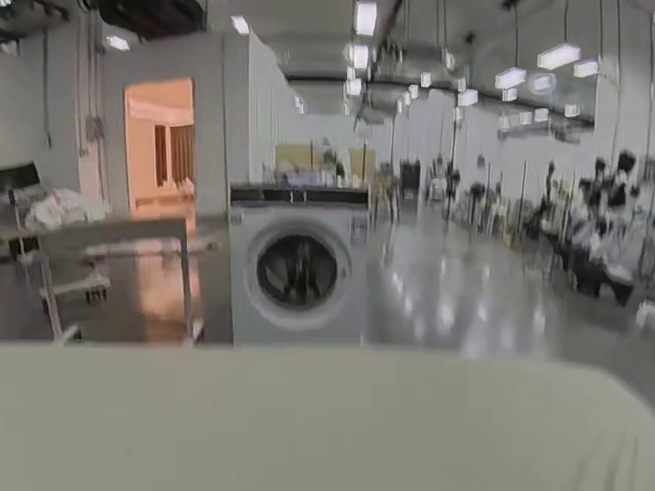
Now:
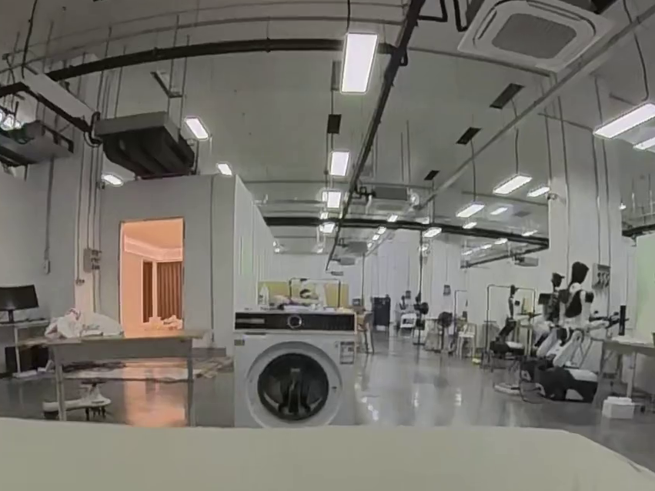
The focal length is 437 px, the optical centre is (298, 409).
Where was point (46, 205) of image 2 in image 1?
[42, 78]
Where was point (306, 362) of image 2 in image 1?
[313, 242]
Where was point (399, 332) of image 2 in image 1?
[427, 201]
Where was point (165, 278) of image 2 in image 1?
[178, 140]
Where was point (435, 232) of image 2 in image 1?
[471, 98]
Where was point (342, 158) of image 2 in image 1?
[370, 13]
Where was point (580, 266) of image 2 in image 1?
[627, 156]
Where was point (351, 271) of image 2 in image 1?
[380, 132]
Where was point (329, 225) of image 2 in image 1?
[355, 84]
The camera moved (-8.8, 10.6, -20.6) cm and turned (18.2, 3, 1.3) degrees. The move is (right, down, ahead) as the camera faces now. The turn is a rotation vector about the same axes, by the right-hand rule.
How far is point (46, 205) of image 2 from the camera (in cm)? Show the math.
Match in image 1: (42, 78)
Lens distortion: too large to triangulate
Estimated depth ≈ 572.5 cm
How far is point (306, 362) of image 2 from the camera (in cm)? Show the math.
Match in image 1: (313, 242)
Lens distortion: too large to triangulate
Estimated depth ≈ 215.0 cm
